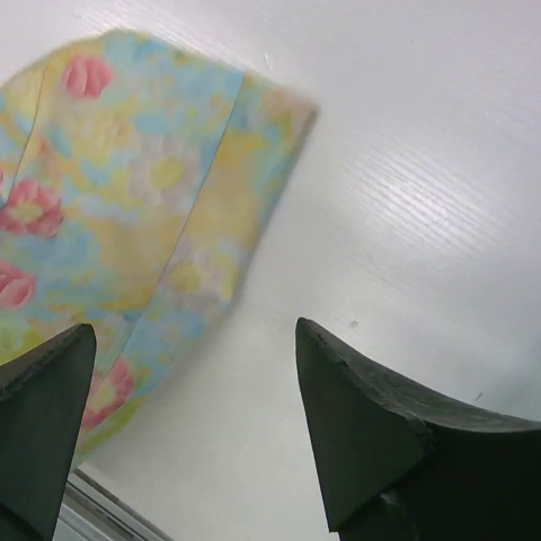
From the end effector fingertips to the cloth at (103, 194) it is 7.6 inches.
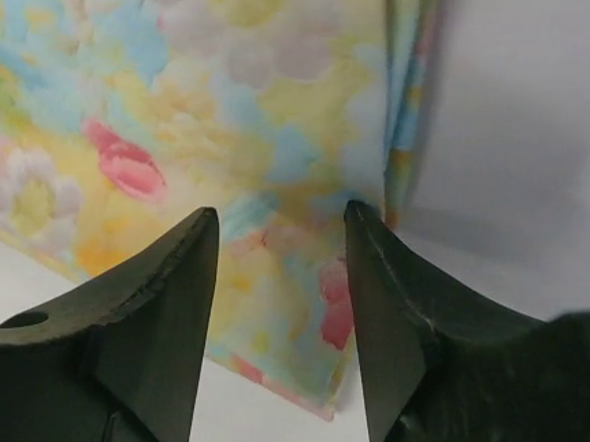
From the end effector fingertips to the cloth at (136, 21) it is 2.7 inches.
